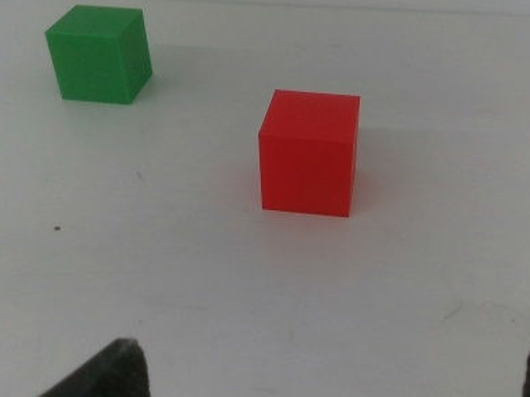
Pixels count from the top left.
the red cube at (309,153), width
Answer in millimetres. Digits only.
51

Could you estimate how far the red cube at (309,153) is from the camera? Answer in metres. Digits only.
0.329

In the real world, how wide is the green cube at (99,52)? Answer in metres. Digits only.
0.070

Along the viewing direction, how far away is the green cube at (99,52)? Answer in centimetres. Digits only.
42.5

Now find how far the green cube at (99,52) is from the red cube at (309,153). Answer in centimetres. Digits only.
18.9

